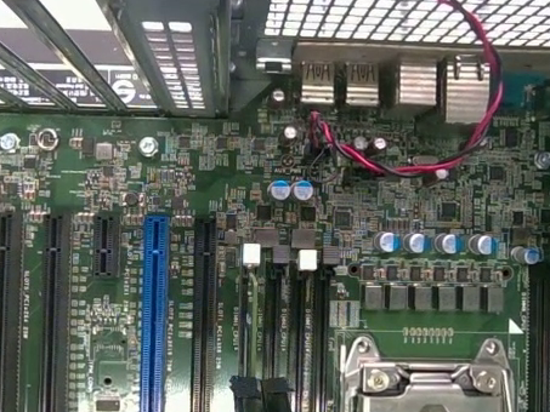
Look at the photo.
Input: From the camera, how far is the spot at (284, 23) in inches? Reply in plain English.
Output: Close to 6.2 inches.
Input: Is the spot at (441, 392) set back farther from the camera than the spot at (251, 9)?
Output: Yep
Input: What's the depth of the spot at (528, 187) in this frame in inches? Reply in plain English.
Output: That's 8.5 inches.
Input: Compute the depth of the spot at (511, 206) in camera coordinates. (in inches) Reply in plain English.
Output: Estimated at 8.5 inches.
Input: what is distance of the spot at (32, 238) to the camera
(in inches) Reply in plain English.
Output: Roughly 7.6 inches from the viewpoint.
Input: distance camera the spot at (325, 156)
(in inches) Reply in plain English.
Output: I'd say 8.1 inches.
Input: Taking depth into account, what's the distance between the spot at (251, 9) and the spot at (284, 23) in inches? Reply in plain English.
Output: About 0.6 inches apart.
